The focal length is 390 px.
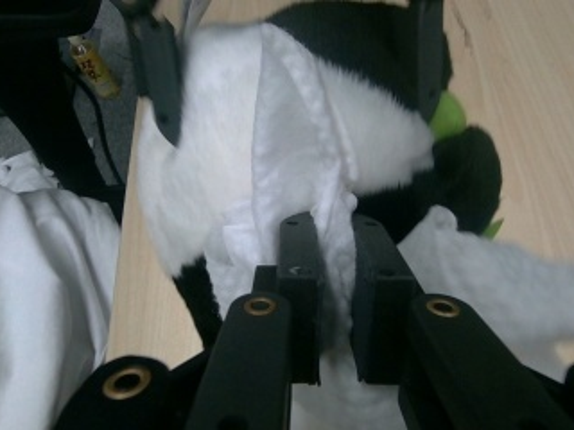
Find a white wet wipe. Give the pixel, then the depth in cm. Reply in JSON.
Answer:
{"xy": [304, 153], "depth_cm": 9.7}

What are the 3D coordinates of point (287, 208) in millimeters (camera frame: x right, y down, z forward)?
(0, -2, 97)

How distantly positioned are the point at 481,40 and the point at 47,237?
392 millimetres

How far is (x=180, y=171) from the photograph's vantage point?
115 mm

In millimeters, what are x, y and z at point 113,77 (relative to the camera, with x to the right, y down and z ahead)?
(-525, -417, 1181)

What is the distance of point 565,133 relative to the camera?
10.43 inches

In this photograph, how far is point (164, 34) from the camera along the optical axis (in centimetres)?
9.9

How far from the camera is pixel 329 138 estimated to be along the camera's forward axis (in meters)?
0.10

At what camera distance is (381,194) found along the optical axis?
110 mm

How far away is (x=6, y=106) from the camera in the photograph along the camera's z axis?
384 millimetres

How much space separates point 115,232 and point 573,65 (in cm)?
40.3

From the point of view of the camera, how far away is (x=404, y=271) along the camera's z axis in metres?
0.07

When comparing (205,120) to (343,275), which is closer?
(343,275)

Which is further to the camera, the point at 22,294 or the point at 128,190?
the point at 22,294

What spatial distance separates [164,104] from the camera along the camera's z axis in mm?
108

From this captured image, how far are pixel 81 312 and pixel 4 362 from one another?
5.9 centimetres
